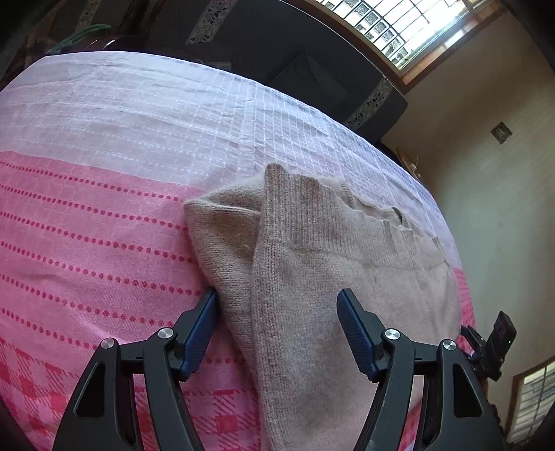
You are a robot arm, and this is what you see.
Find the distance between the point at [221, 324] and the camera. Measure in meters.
Roughly 0.113m
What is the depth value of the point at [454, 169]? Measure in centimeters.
Roughly 133.2cm
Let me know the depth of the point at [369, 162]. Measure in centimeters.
Roughly 39.3cm
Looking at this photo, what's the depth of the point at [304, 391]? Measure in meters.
Roughly 0.091m
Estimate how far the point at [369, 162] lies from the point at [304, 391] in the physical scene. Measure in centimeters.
Roughly 42.0cm
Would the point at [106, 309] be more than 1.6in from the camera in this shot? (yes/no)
Yes
